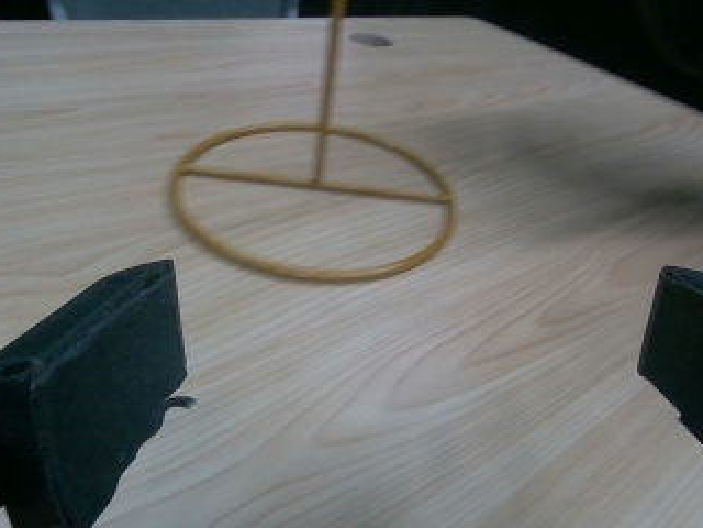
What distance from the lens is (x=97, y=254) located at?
21.3 centimetres

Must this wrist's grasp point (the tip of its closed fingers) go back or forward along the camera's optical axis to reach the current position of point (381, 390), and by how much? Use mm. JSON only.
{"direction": "forward", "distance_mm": 63}

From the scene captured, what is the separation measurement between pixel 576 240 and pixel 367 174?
130mm

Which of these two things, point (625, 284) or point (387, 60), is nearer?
point (625, 284)

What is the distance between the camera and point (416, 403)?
0.173m

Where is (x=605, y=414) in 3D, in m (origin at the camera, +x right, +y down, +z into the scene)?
(0.098, 0.058, 0.179)

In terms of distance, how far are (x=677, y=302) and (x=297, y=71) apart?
0.402 m

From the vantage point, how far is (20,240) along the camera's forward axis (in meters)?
0.214

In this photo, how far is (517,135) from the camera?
0.382m

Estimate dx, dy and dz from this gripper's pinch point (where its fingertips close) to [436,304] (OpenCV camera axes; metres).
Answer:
(0.025, 0.011, 0.103)

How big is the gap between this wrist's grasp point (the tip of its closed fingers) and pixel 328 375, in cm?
7.7

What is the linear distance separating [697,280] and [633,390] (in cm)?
13.2

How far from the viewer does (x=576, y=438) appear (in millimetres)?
170

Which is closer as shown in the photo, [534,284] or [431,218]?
[534,284]

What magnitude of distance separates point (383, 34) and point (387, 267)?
43.9 cm

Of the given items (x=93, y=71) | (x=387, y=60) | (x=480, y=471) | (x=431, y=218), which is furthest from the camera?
(x=387, y=60)

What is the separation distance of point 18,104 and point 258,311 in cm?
24.0

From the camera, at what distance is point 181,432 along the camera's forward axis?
154 millimetres

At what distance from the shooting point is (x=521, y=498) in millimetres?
150

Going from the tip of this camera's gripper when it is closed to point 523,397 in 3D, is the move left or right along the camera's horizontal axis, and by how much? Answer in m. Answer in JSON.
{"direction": "right", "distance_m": 0.053}

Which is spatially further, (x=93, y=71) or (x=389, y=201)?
(x=93, y=71)

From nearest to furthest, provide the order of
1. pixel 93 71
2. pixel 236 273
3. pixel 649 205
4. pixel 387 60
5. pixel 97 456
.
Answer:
pixel 97 456
pixel 236 273
pixel 649 205
pixel 93 71
pixel 387 60

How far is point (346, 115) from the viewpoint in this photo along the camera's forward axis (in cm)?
36.6

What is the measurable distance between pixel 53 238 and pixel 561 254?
0.831ft

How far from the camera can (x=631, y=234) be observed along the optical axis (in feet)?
0.940

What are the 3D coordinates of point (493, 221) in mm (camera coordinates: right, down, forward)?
(83, -25, 277)

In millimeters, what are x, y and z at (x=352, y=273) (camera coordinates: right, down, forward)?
(1, 5, 219)
